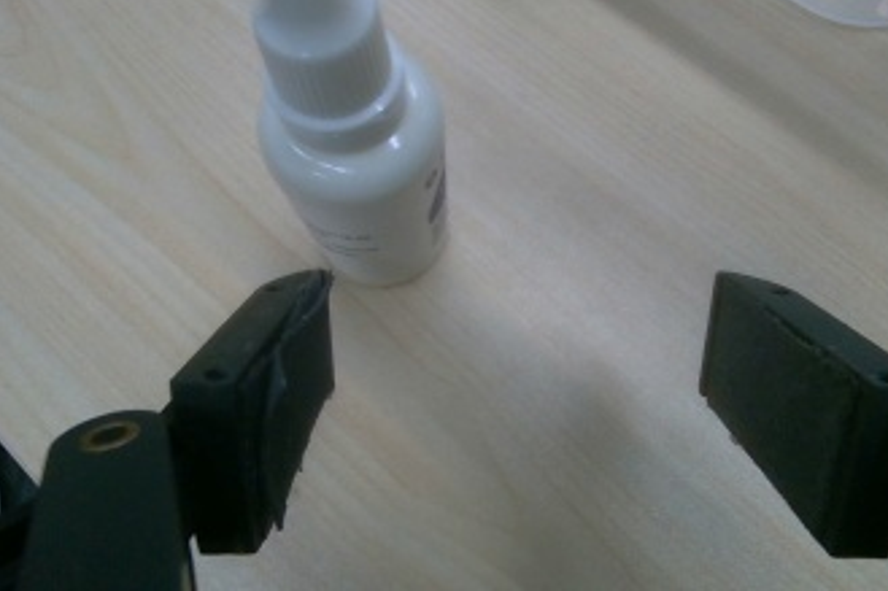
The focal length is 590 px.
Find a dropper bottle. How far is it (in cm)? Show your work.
Position in the image: (354, 147)
Opposite edges: (259, 117), (442, 108)
Apparent size = sqrt((442 - 259)^2 + (117 - 108)^2) = 183 px
True size ≈ 2.9 cm
Distance = focal length * true size / apparent size = 590 * 2.9 / 183 = 9.3 cm
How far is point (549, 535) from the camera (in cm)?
12.4
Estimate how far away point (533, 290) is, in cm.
13.8
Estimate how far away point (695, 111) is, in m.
0.15
